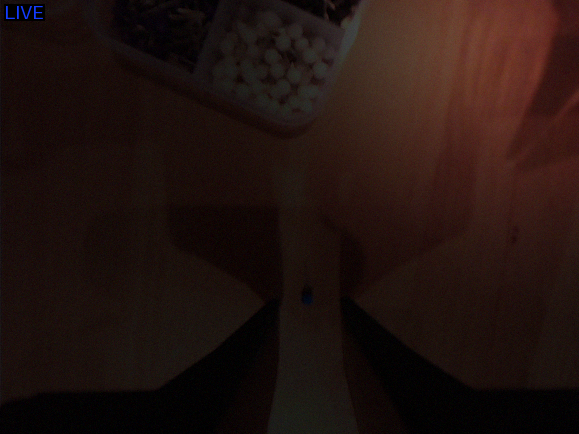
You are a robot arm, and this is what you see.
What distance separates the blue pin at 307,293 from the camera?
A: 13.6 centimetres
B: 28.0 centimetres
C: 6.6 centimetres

A: 13.6 centimetres

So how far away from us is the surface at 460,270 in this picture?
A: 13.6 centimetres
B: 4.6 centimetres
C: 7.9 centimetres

A: 13.6 centimetres

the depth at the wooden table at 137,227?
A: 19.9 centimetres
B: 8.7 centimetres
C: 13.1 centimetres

C: 13.1 centimetres

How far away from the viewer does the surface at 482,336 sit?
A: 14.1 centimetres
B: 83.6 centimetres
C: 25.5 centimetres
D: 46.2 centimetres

A: 14.1 centimetres

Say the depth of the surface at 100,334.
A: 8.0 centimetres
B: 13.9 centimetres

B: 13.9 centimetres

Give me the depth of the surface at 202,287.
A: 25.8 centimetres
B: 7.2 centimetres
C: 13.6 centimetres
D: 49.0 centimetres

C: 13.6 centimetres

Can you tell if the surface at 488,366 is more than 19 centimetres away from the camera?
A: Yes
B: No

B: No

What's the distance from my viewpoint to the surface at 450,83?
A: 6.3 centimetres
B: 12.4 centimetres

B: 12.4 centimetres

